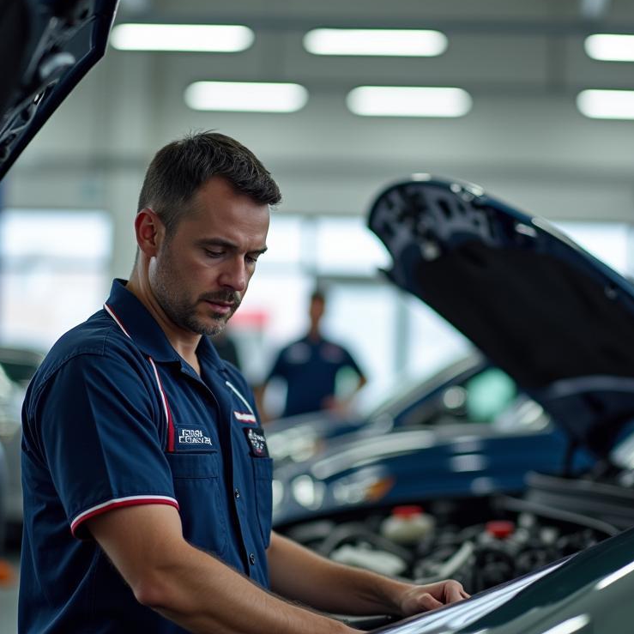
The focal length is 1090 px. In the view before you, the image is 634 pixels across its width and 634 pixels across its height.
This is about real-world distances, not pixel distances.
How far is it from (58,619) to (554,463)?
109 inches

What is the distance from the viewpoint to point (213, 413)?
1.88 m

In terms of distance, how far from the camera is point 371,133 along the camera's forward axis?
1376 centimetres

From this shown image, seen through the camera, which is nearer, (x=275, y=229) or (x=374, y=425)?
(x=374, y=425)

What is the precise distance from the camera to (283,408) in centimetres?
738

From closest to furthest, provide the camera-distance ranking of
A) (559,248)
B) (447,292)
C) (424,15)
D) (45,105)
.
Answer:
(45,105), (559,248), (447,292), (424,15)

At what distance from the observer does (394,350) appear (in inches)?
555

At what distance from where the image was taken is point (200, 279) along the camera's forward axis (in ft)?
5.94

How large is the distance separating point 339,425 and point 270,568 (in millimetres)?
4153

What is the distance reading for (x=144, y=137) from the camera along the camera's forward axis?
45.2 ft

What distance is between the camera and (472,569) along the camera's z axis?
2.57 meters

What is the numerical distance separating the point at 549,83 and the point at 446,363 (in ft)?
26.8

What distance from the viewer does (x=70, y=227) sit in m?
14.3

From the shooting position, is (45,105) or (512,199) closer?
(45,105)

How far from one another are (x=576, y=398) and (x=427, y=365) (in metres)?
11.0

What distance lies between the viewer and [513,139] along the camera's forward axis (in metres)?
13.6

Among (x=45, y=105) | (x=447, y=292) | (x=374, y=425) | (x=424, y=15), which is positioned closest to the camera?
(x=45, y=105)

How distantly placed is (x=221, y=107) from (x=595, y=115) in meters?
4.56

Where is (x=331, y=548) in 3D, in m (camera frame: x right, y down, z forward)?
(0.04, 0.69, 3.24)

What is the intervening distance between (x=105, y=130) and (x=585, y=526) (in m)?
12.1

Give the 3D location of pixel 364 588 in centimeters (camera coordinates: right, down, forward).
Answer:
(9, 50, 198)

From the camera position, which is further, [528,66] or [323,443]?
[528,66]

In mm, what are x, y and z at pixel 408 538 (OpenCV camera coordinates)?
(299, 723, 3540)
